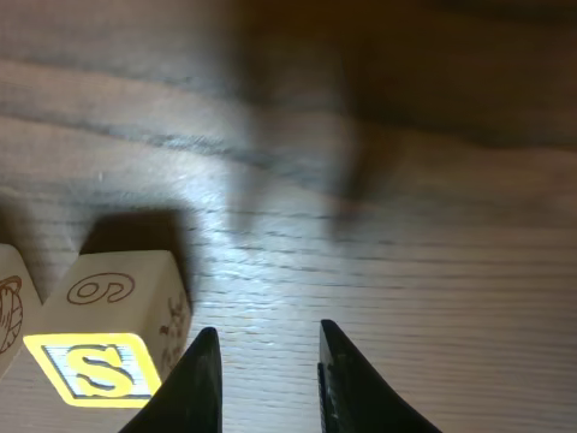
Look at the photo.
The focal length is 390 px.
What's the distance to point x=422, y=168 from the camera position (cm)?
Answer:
roughly 9.6 centimetres
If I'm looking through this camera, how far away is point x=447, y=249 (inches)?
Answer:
roughly 4.3 inches
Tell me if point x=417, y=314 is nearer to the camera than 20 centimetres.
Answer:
yes
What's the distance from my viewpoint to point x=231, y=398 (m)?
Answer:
roughly 0.150 metres
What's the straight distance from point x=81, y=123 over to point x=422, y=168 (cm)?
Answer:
roughly 8.2 centimetres
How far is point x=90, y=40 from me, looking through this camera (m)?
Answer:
roughly 0.079 metres
